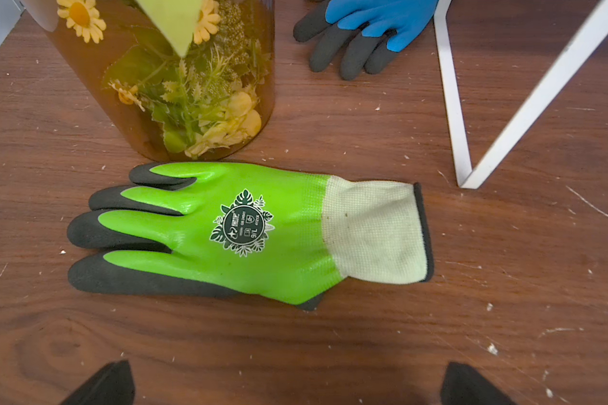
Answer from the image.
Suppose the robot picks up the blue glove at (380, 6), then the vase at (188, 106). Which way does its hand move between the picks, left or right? left
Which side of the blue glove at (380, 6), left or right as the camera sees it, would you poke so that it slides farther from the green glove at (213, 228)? left
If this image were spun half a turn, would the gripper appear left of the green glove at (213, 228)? yes
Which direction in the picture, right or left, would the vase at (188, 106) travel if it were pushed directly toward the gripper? right
